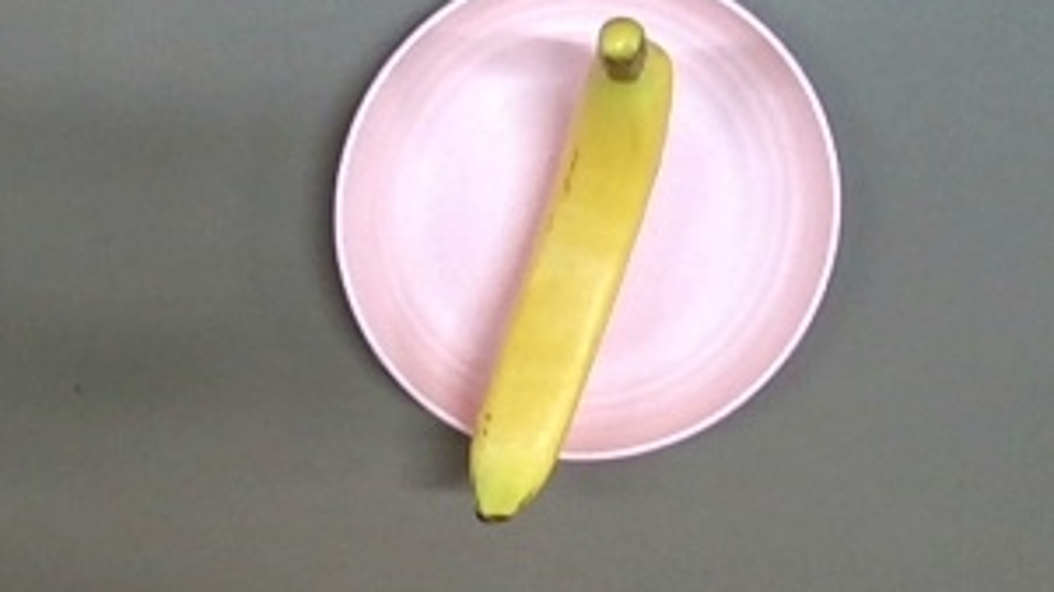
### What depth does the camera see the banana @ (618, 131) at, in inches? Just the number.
20.1

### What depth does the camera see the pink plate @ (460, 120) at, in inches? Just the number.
21.0

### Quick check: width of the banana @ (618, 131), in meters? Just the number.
0.034

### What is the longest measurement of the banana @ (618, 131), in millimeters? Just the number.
191

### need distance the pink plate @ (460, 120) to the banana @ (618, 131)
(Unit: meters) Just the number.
0.063

